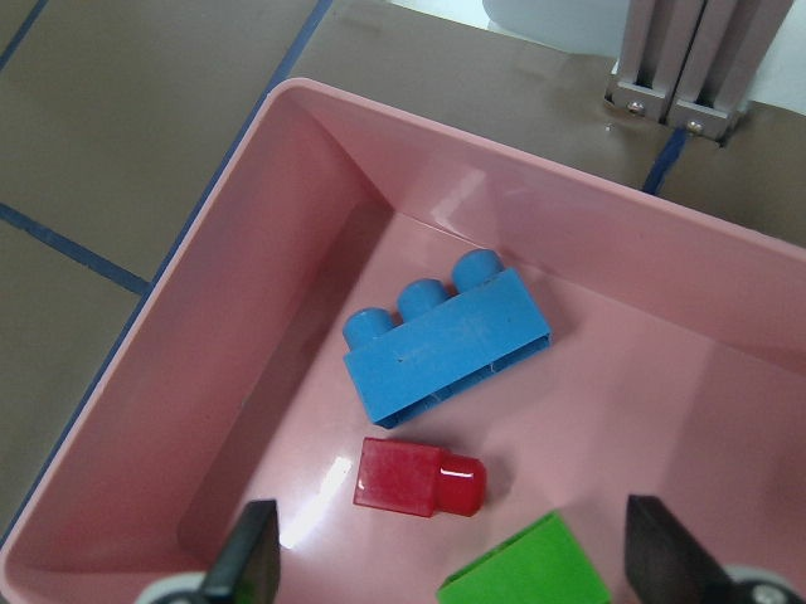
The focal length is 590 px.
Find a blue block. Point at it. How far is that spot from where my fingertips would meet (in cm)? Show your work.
Where the fingertips would meet: at (448, 512), depth ≈ 16.0 cm
Blue block: at (451, 342), depth ≈ 28.1 cm
Ahead = object depth - fingertip depth = 28.1 - 16.0 = 12.1 cm
Right of the fingertips ≈ 1.0 cm
Down from the fingertips ≈ -3.8 cm
Distance = √(ahead² + right² + down²) = √(12.1² + 1.0² + (-3.8)²) = 12.7 cm
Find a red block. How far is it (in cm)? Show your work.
Position in the image: (404, 477)
Edges: (359, 469), (483, 490)
Size in the image = √((483 - 359)² + (490 - 469)²) = 126 px
Real size ≈ 5.8 cm
Distance from the camera = focal length × real size / size in the image = 590 × 5.8 / 126 = 27.2 cm
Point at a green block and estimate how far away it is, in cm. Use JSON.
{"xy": [538, 566], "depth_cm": 24.7}
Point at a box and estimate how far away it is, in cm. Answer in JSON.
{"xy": [668, 389], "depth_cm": 28.5}
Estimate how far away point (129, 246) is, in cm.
38.7
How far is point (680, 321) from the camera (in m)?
0.286
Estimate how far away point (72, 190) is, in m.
0.410
